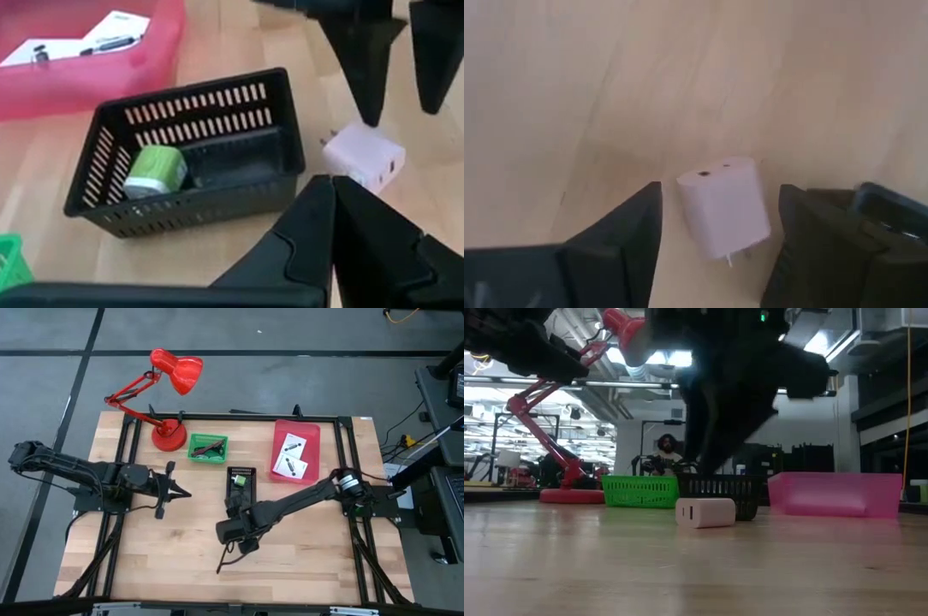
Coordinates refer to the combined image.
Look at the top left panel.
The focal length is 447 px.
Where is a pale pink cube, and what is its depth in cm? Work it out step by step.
Location: (365, 156)
Edges: (336, 133), (393, 179)
Span in the image = sqrt((393 - 336)^2 + (179 - 133)^2) = 73 px
Actual span: about 5.1 cm
Distance from the camera = focal length * actual span / span in the image = 447 * 5.1 / 73 = 31.2 cm
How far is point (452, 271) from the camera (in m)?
0.062
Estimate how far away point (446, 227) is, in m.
0.284
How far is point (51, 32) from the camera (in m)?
0.570
